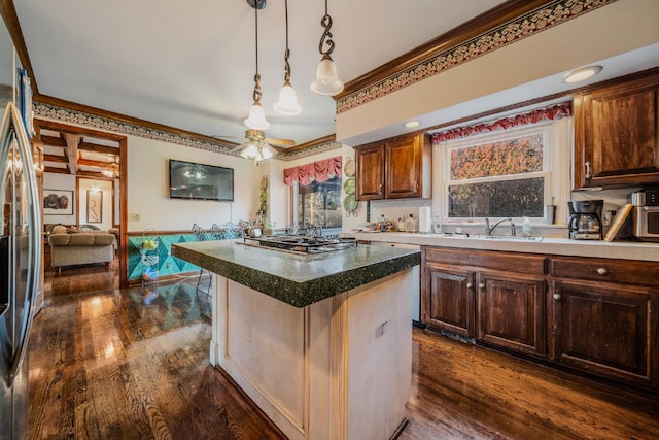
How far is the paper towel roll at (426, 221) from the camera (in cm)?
288.9
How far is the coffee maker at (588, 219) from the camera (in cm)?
190.3
